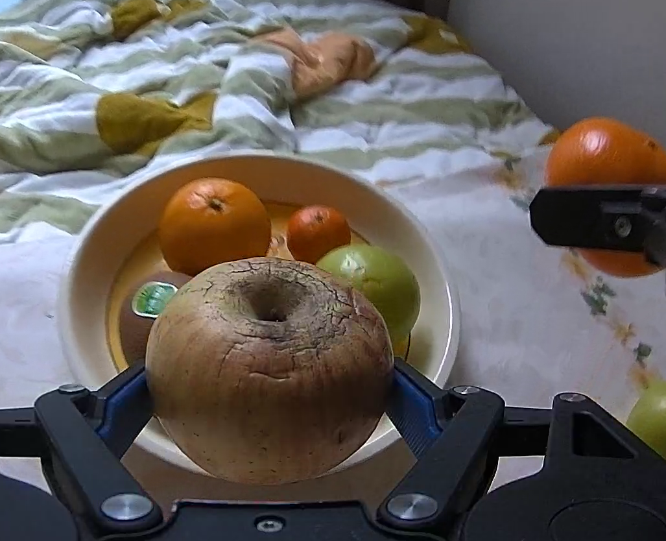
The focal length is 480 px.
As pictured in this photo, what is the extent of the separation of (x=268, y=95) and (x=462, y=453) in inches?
25.50

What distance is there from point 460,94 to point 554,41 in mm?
328

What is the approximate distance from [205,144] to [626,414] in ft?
1.611

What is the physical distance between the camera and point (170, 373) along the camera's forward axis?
0.109 meters

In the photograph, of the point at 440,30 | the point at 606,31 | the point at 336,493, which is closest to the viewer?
the point at 336,493

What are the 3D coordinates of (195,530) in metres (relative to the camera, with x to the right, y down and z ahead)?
(-0.017, 0.035, 0.056)

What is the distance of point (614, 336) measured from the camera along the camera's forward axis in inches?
11.32

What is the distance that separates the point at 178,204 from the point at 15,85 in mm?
633

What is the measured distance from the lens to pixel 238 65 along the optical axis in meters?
0.682

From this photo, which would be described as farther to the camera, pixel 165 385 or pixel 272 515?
pixel 165 385

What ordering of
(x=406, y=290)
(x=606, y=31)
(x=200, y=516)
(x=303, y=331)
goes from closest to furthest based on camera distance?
(x=200, y=516) → (x=303, y=331) → (x=406, y=290) → (x=606, y=31)

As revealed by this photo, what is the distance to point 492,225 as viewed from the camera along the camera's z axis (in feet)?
1.096

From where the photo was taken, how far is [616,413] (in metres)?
0.249

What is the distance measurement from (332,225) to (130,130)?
44.1 centimetres

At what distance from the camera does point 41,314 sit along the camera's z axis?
0.747ft

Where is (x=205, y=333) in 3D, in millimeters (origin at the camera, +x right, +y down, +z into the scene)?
(-29, 15, 110)

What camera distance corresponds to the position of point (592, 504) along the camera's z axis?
0.195 feet

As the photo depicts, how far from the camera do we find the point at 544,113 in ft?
3.228

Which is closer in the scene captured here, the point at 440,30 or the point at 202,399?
the point at 202,399

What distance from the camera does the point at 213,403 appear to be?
0.104 m

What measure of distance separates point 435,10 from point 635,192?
4.466 feet

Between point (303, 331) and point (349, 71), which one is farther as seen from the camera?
point (349, 71)

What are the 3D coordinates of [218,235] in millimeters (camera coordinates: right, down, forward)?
(-54, -17, 225)
